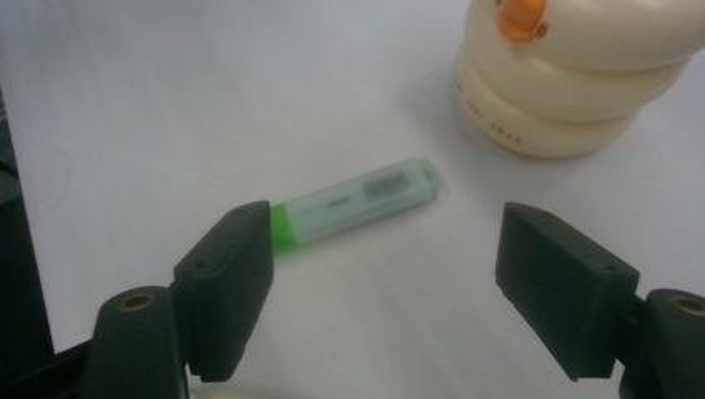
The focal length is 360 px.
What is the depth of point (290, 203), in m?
0.188
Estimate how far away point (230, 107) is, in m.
0.236
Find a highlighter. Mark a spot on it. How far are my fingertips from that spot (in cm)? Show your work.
Where the fingertips would meet: pixel (380, 220), depth ≈ 11.2 cm
Highlighter: pixel (358, 201), depth ≈ 18.5 cm
Ahead = object depth - fingertip depth = 18.5 - 11.2 = 7.3 cm
Right of the fingertips ≈ -0.6 cm
Down from the fingertips ≈ -0.5 cm
Distance = √(ahead² + right² + down²) = √(7.3² + (-0.6)² + (-0.5)²) = 7.3 cm
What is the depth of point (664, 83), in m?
0.152
